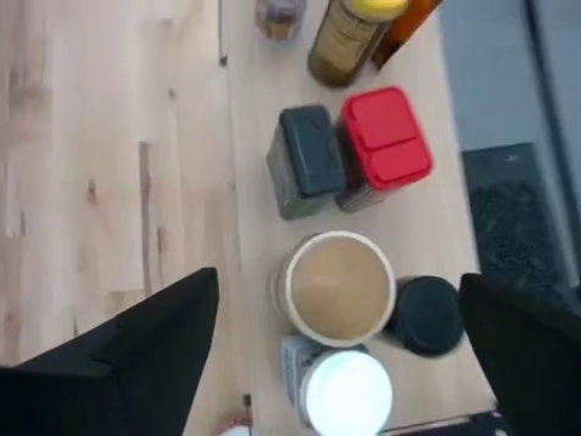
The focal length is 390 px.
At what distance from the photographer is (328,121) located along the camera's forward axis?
0.809 feet

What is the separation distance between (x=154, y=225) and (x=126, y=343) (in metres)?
0.40

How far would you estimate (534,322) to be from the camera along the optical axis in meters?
0.07

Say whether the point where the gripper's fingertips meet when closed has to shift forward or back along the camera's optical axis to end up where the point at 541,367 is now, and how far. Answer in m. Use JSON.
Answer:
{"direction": "back", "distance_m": 0.035}

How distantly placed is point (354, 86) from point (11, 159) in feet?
1.22

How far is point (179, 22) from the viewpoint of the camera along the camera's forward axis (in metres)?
0.49

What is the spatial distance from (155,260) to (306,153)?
26.6 centimetres

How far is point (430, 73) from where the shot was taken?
365 millimetres

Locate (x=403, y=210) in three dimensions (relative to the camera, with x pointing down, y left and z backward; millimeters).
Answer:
(-7, -98, -334)

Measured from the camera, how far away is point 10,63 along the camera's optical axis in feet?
1.48

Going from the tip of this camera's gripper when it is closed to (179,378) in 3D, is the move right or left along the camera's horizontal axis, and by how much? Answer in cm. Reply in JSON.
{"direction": "left", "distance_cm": 3.8}

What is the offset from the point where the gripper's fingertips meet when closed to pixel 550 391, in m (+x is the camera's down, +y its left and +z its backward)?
(0.013, -0.035, 0.037)

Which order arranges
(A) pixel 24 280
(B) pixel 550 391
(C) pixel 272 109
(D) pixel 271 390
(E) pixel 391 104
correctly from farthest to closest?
(A) pixel 24 280 > (C) pixel 272 109 > (D) pixel 271 390 > (E) pixel 391 104 > (B) pixel 550 391

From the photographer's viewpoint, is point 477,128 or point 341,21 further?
point 477,128

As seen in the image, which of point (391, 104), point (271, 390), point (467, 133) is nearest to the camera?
point (391, 104)

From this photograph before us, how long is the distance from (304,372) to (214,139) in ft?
1.09

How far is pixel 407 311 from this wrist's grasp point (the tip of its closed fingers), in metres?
0.12

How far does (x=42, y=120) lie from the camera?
44.4cm

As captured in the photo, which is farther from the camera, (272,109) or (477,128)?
(477,128)

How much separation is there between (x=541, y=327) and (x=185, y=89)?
47.4 centimetres

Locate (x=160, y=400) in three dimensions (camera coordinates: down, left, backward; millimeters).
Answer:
(34, 24, -74)

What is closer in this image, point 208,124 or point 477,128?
point 208,124

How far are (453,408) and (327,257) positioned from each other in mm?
206

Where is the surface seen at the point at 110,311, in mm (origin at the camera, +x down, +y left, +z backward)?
(100, 190, -420)

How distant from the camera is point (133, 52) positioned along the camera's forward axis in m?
0.47

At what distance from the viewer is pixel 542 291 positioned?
66.7 centimetres

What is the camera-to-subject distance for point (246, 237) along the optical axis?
30.8 centimetres
